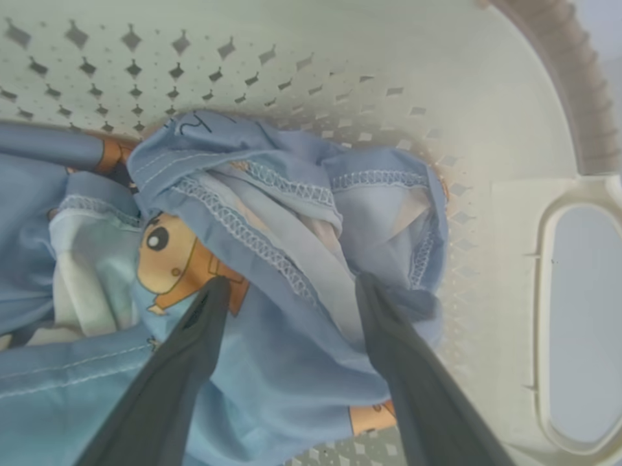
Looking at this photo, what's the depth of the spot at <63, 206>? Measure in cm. That's 12.2 cm.
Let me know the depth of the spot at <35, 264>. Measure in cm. That's 12.9 cm.
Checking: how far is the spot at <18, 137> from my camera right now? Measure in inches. 4.4 in.
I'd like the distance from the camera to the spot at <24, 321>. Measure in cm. About 12.4 cm from the camera.
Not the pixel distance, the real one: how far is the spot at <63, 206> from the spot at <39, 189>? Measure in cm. About 1.5 cm, straight-line.
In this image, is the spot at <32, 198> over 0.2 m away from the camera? no
